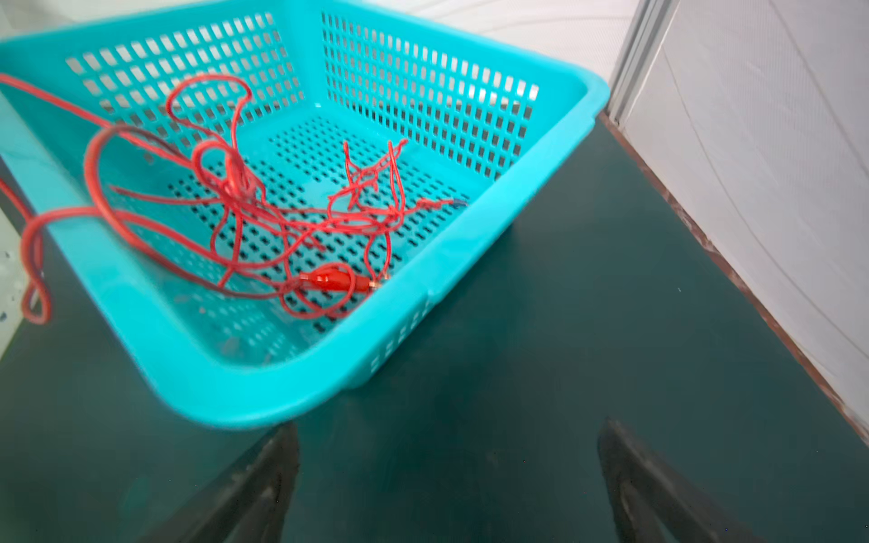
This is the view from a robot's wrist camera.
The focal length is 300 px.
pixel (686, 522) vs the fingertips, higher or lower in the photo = lower
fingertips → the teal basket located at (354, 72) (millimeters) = 354
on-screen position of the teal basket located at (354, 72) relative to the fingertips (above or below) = above
